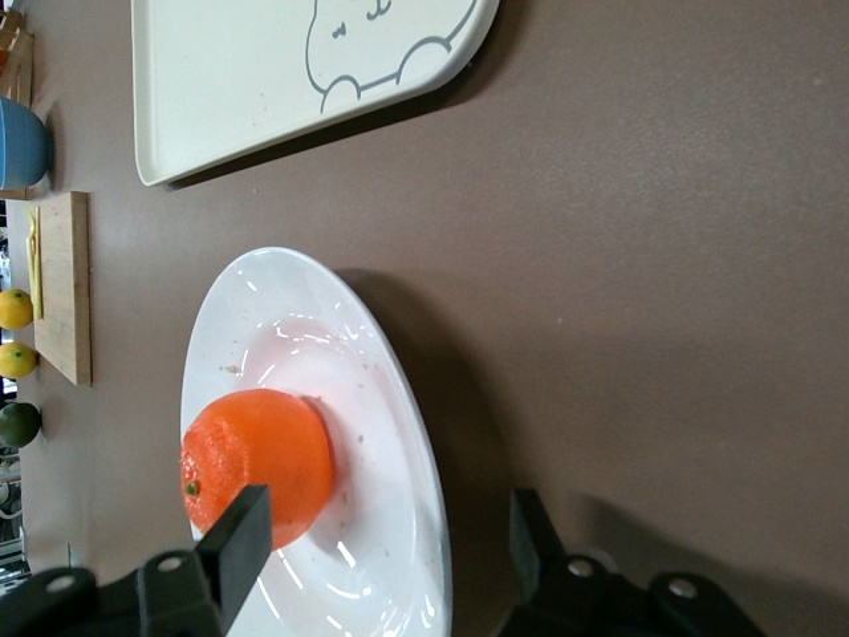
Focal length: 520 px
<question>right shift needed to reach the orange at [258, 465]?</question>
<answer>no</answer>
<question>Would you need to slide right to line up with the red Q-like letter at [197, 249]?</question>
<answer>not visible</answer>
